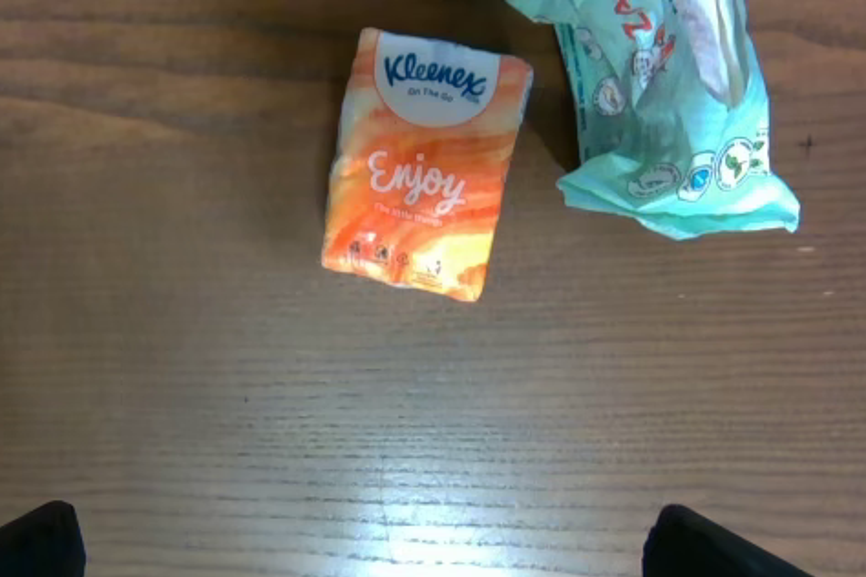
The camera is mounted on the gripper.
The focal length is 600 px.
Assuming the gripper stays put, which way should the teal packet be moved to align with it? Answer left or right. left
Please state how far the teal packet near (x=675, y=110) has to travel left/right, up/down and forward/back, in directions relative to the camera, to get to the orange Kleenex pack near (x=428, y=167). 6.4 cm left, then 1.1 cm down, then 1.7 cm forward
